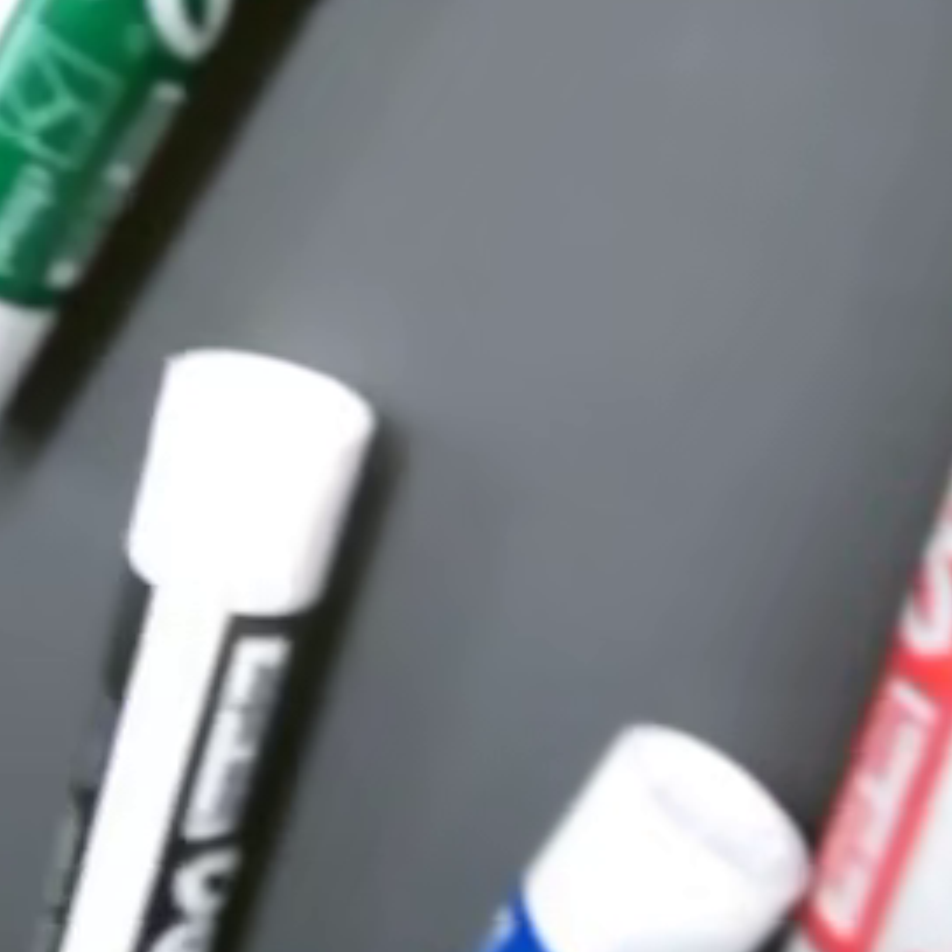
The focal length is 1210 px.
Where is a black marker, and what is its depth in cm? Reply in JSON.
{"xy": [257, 449], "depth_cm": 10.4}
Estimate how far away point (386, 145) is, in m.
0.111
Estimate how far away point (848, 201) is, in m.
0.100
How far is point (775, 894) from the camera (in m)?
0.101
